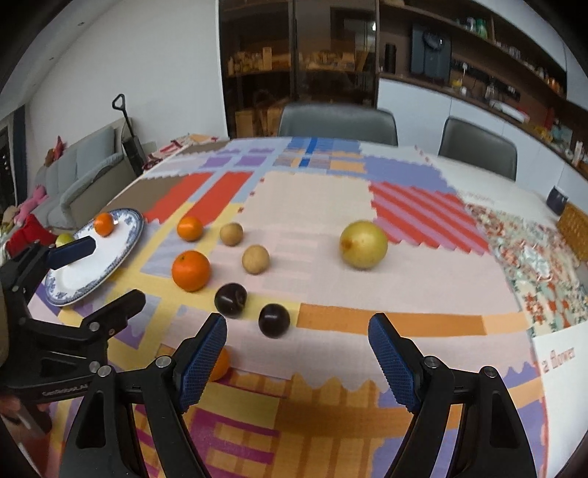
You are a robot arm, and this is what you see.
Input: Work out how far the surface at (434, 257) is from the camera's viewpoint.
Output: ~0.238 m
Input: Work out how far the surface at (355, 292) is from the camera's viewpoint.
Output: ~0.207 m
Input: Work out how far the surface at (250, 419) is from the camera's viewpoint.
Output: ~0.126 m
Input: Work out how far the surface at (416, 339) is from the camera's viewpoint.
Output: ~0.167 m
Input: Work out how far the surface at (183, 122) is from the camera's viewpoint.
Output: ~1.395 m
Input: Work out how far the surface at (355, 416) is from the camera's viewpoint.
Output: ~0.126 m
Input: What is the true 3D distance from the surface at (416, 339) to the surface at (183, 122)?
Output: ~1.929 m
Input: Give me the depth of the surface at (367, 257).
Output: ~0.202 m
